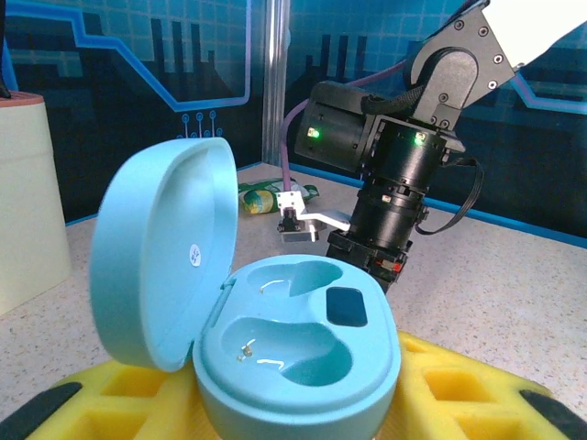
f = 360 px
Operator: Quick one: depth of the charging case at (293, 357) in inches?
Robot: 2.8 inches
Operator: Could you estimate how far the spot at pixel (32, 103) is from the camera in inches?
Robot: 12.9 inches
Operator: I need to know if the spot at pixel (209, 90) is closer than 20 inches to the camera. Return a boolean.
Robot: False
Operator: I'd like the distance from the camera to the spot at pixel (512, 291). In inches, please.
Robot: 17.7 inches
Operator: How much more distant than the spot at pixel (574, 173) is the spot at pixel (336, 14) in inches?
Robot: 5.5 inches
